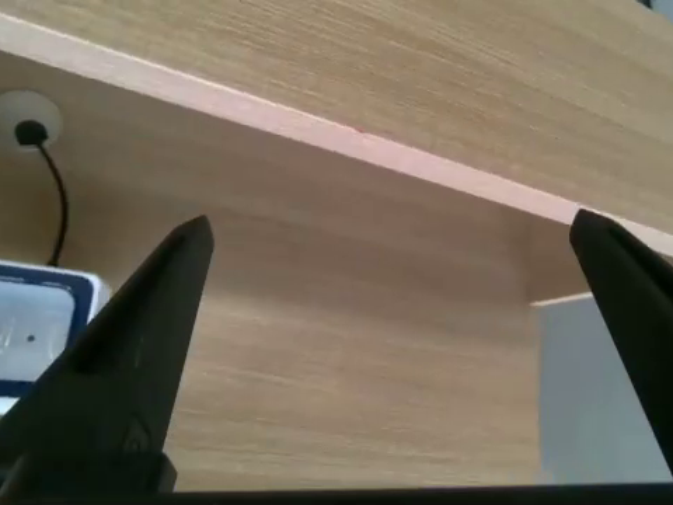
What depth does the camera see the point at x=234, y=188 at? Answer in a sentence.
=> The depth at the point at x=234, y=188 is 45.0 cm.
Is it the point at x=494, y=303 or the scanner at x=3, y=341 that's farther from the camera? Answer in a sentence.
=> Out of the point at x=494, y=303 and the scanner at x=3, y=341, the one further from the camera is the point at x=494, y=303.
Depth estimate for the point at x=285, y=289, please. Answer in a sentence.
=> The depth of the point at x=285, y=289 is 44.7 cm.
Report the depth value at the point at x=110, y=76. Answer in a sentence.
=> The point at x=110, y=76 appears at a camera distance of 20.4 cm.
Estimate the true distance between the point at x=467, y=83 and the scanner at x=3, y=341. Answer in a sentence.
=> The scanner at x=3, y=341 lies at a distance from the point at x=467, y=83 of about 34.0 cm.
